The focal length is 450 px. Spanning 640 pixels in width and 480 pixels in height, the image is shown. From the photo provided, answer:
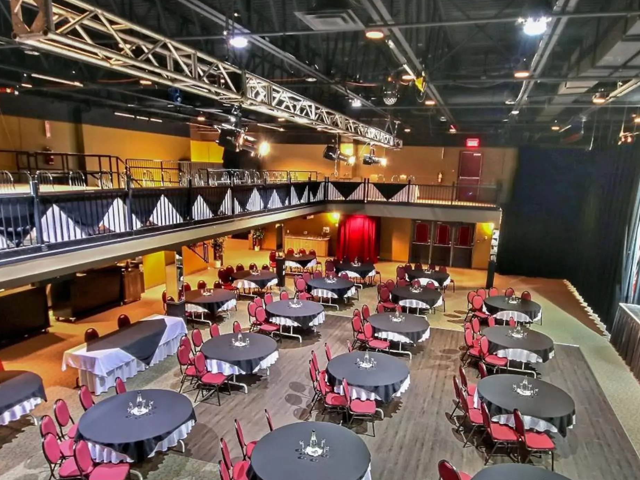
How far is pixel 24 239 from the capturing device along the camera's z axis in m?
7.48

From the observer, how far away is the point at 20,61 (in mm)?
12038

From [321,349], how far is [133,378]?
4.66 m

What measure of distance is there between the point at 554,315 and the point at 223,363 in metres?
11.9

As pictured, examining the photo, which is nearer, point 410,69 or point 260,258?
point 410,69

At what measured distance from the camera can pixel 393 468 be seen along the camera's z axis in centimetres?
705

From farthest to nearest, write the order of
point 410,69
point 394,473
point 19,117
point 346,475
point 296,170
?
point 296,170 → point 19,117 → point 410,69 → point 394,473 → point 346,475

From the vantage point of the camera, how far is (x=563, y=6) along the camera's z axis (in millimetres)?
4888

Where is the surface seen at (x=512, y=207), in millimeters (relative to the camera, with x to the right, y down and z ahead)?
(9371, -1504, 21322)

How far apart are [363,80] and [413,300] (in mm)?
6597

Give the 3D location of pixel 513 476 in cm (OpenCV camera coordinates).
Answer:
(247, 302, 532)

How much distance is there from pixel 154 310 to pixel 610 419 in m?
13.7

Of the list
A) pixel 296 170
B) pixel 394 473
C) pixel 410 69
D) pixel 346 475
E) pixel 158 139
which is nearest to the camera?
pixel 346 475

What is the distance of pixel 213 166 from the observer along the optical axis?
24.1 metres

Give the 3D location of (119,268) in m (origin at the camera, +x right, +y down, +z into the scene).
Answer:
(-6.85, 1.06, 15.96)

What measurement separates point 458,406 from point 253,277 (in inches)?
371

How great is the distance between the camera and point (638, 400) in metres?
9.33

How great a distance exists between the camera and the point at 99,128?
58.4 ft

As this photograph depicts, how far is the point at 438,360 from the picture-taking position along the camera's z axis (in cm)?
1141

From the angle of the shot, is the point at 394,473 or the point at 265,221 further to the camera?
the point at 265,221

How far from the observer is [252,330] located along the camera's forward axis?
1241cm

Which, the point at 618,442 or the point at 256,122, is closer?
the point at 618,442

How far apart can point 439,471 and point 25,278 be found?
697cm
